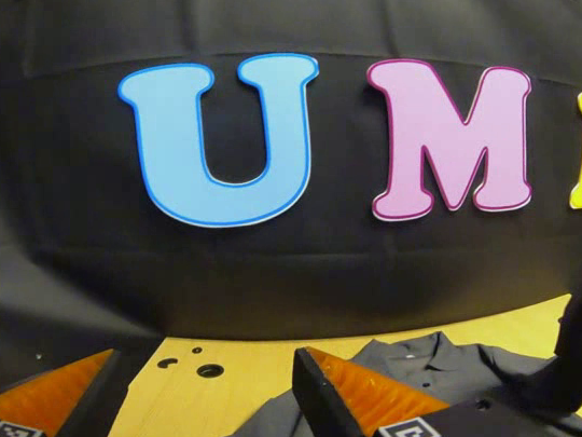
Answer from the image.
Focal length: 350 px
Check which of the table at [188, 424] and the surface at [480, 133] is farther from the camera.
surface at [480, 133]
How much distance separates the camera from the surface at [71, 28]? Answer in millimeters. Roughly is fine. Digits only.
458
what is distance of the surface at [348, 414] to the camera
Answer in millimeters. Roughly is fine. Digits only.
92
